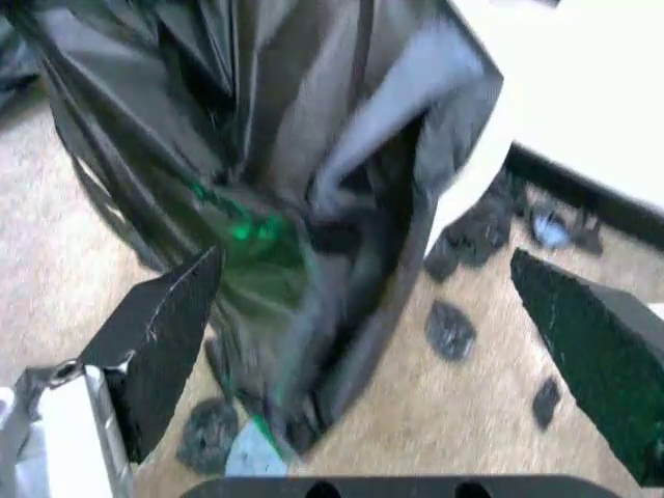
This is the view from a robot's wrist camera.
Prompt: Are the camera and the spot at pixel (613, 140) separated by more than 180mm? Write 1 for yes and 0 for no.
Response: 1

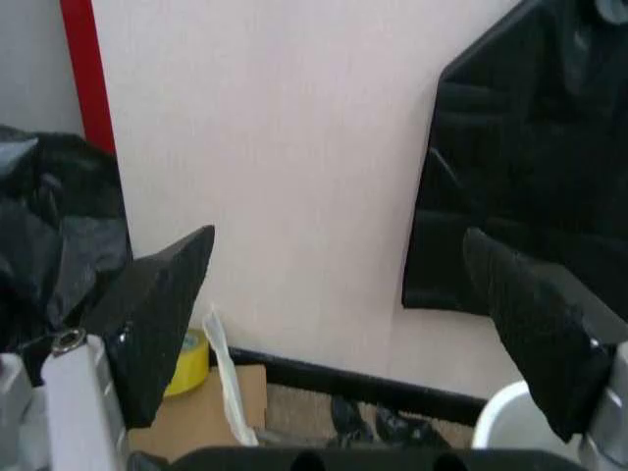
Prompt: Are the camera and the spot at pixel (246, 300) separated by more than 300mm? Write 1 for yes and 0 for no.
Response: 1

